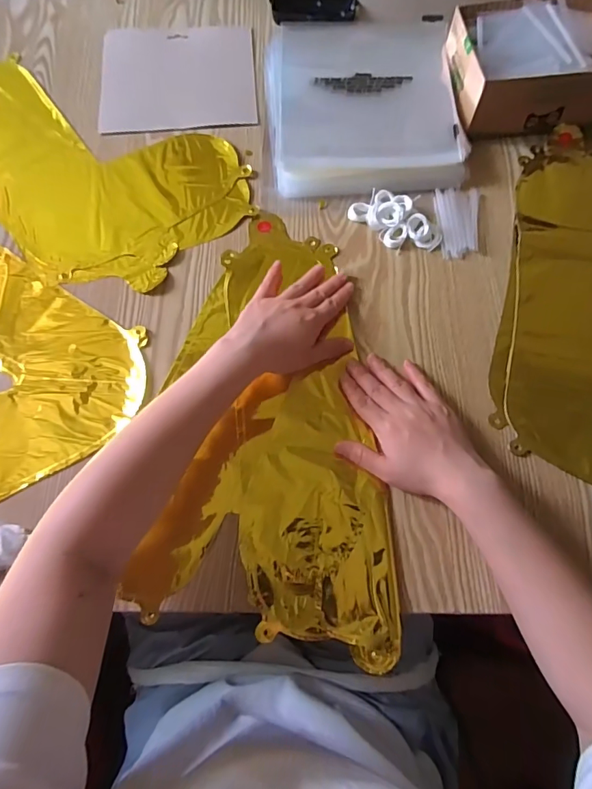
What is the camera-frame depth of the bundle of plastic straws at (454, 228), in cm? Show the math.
Edge pixels: (456, 190), (458, 258)
Actual span parallel to the image plane: about 7.5 cm
Span in pixels = sqrt((458 - 456)^2 + (258 - 190)^2) = 68 px
Focal length: about 450 px
Distance from the camera = focal length * actual span / span in pixels = 450 * 7.5 / 68 = 49.6 cm
